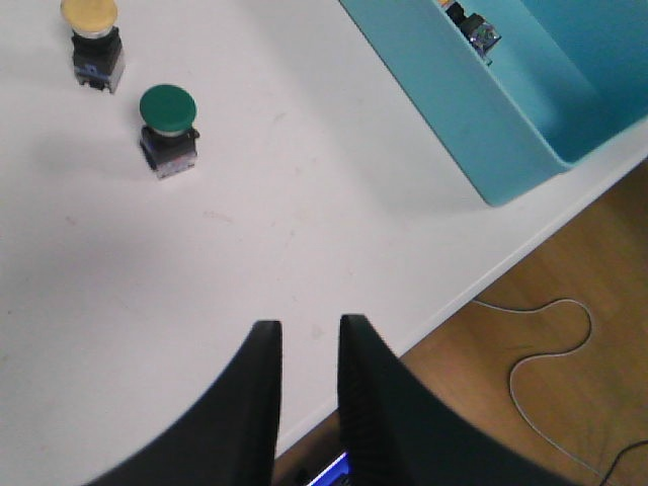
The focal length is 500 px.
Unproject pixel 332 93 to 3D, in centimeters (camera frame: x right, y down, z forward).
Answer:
(0.8, -12.6, 49.1)

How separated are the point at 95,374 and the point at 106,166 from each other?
163 millimetres

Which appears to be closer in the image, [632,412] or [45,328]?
[45,328]

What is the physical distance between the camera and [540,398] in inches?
49.64

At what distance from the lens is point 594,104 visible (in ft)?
1.868

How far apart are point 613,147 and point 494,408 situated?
863 millimetres

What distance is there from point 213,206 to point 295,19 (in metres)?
0.225

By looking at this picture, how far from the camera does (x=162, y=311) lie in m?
0.379

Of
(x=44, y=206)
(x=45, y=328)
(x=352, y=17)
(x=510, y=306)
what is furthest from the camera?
(x=510, y=306)

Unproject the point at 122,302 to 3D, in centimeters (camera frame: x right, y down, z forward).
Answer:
(-15.2, 6.1, 37.4)

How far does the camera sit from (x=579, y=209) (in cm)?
51.4

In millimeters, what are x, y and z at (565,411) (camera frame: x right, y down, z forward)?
(610, 482, 1266)

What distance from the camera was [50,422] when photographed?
33.6 centimetres

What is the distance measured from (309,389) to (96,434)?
0.151 metres

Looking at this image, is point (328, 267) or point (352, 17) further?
point (352, 17)

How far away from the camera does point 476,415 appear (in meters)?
1.202

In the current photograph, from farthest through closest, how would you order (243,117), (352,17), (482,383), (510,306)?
(510,306) → (482,383) → (352,17) → (243,117)

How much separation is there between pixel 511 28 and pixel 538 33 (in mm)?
36

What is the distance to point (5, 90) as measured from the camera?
40.8 cm

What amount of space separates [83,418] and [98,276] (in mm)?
99

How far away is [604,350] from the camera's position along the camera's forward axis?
53.50 inches

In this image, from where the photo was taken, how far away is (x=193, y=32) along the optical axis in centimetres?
47.5
